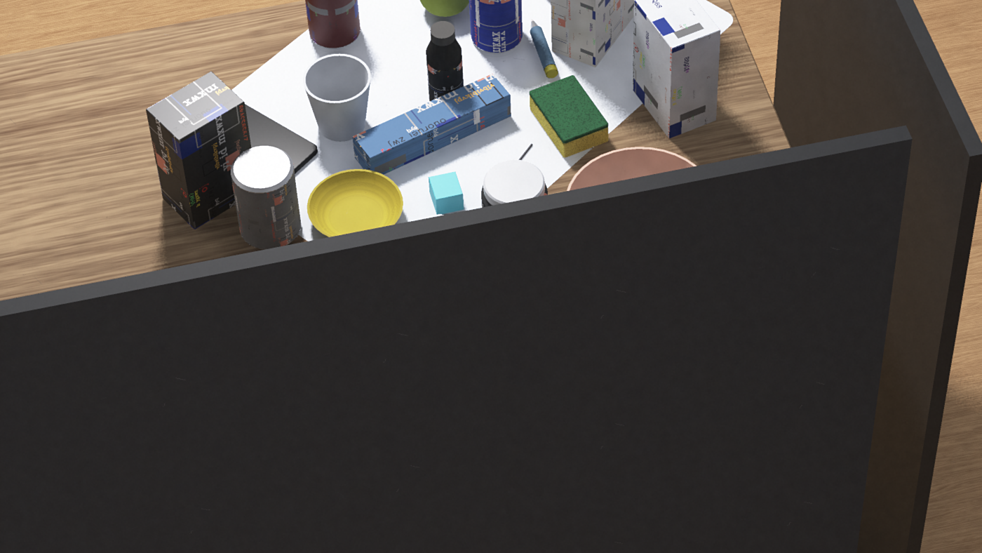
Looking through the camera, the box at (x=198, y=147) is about 308 cm away.
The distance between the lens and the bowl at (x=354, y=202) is 319 cm.
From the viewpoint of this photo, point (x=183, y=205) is 316 cm away.
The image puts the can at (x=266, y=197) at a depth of 307 cm.
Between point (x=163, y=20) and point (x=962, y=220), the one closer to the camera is point (x=962, y=220).
